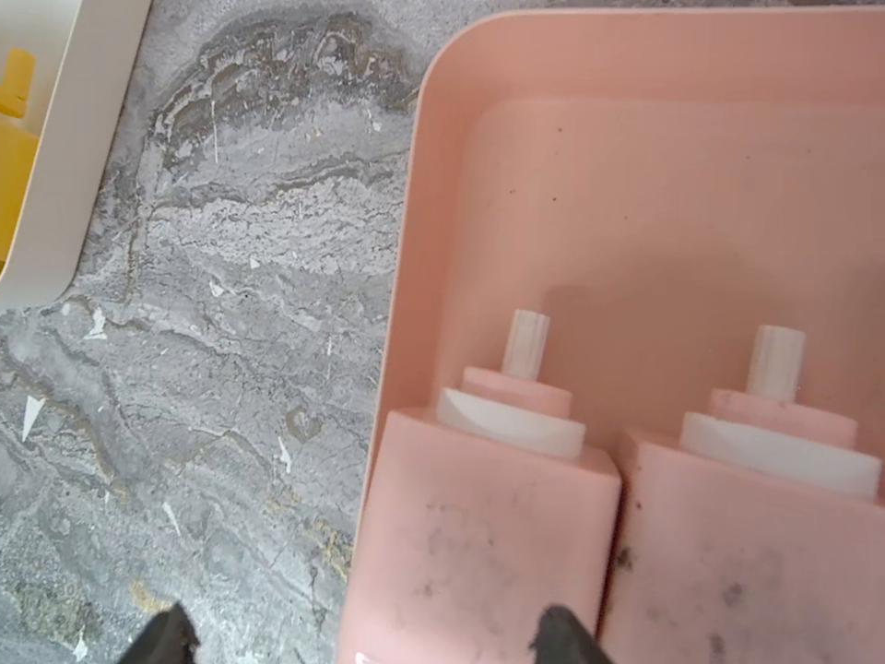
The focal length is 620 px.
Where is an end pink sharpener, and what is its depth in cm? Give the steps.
Pixel: (489, 500)
Edge pixels: (363, 511), (605, 565)
Span in the image = √((605 - 363)² + (565 - 511)²) = 248 px
True span ≈ 5.2 cm
Distance = focal length × true span / span in the image = 620 × 5.2 / 248 = 13.0 cm
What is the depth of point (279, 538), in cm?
23.0
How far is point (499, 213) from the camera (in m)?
0.22
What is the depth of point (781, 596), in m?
0.11
